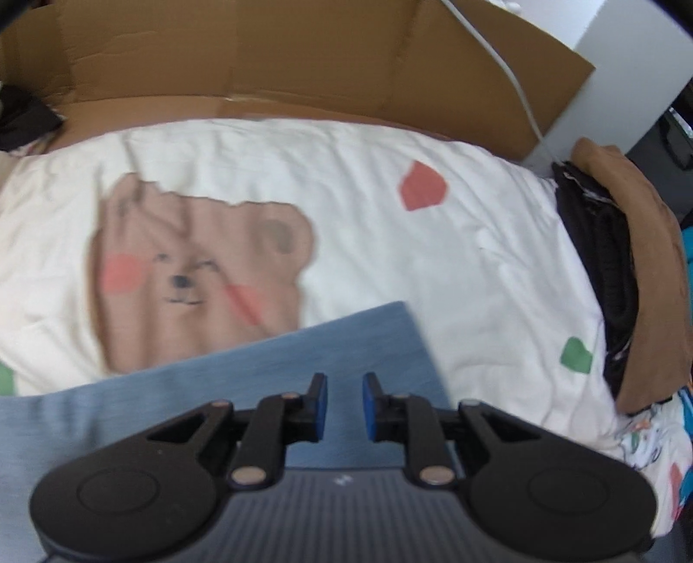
[request] Farther one, the point at (563, 422) or the point at (578, 153)?
[reply] the point at (578, 153)
[request] Tell me how far it is between the point at (124, 95) and the point at (578, 153).
[reply] 0.619 metres
[request] At what distance from the camera does the point at (388, 357) appear?
[reply] 0.204 metres
[request] does the camera sit more than 0.6 metres from the point at (125, 166)
Answer yes or no.
[reply] no
[request] What's the range from the camera to the point at (124, 95)?
[reply] 0.307 metres
